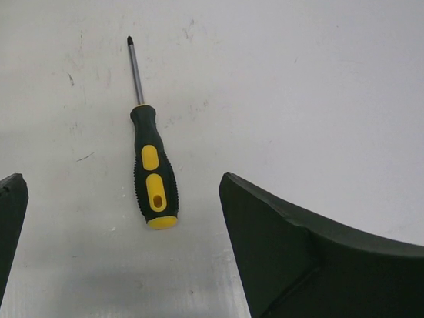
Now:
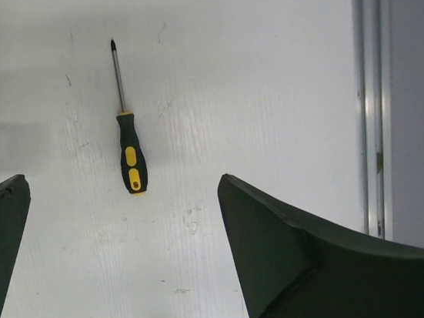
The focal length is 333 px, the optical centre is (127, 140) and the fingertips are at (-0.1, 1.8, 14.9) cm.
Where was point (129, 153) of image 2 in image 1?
[147, 153]
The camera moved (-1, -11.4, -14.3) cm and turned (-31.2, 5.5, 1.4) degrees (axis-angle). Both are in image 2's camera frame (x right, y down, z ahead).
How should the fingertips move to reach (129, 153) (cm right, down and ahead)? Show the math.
Same point in image 1: (147, 153)
Lens distortion: small
Corrected for the turn = (147, 153) rotated by (31.2, -5.5, -1.4) degrees = (113, -45)
Parallax in y = -45 − 153 = -198 px
Pixels from centre = -45 − 140 = -185 px
Depth = (focal length × move down − pixels from centre × move ahead) ÷ parallax = (333 × (-11.4) − (-185) × (-14.3)) ÷ (-198) = (-3796.2 − 2645.5) ÷ (-198) = -6441.7 ÷ (-198) = 32.5 cm
Right of the camera = (x − centre x) × depth ÷ focal length = (129 − 127) × 32.5 ÷ 333 = 0.2 cm
Down from the camera = (y − centre y) × depth ÷ focal length = (153 − 140) × 32.5 ÷ 333 = 1.3 cm
From the fingertips = (right, down, depth) − fingertips = (0.2, 1.3, 32.5) − (-0.1, 1.8, 14.9) = (0.3, -0.5, 17.6) cm
Between the fingers? no
